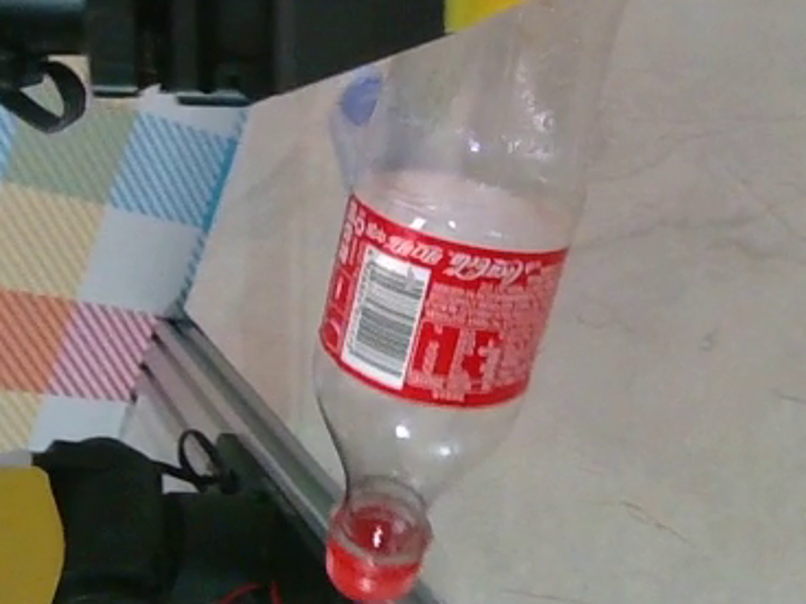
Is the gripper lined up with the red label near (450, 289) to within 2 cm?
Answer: nope
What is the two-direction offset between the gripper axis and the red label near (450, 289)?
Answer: 0.4 cm left / 4.6 cm down
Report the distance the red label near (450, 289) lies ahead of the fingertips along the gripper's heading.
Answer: about 11.3 cm
